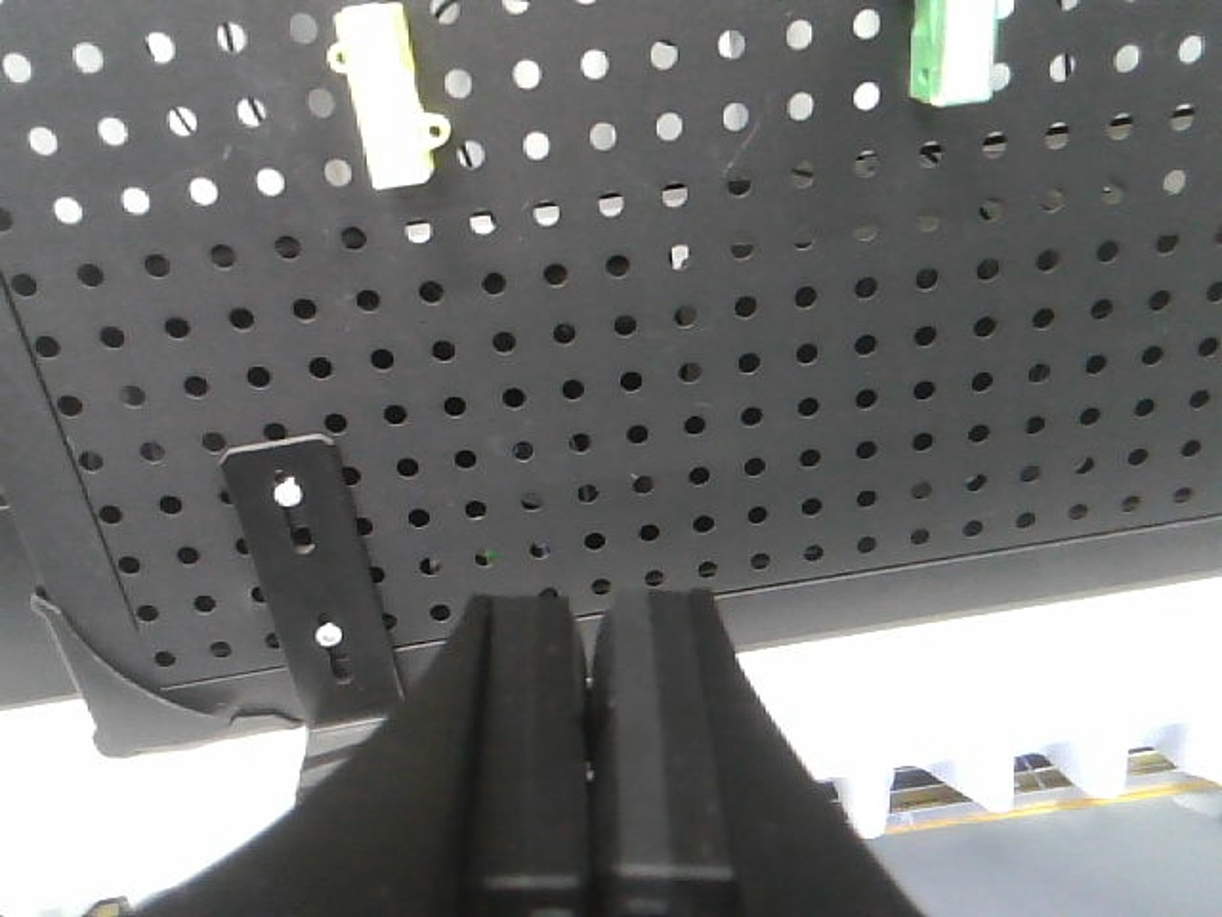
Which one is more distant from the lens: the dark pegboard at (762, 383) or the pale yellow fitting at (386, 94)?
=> the dark pegboard
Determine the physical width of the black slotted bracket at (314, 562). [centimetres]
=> ~3 centimetres
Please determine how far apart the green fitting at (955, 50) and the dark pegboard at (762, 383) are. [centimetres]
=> ~9 centimetres
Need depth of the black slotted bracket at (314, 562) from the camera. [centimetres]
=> ~26 centimetres
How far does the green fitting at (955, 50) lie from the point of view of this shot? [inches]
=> ~8 inches
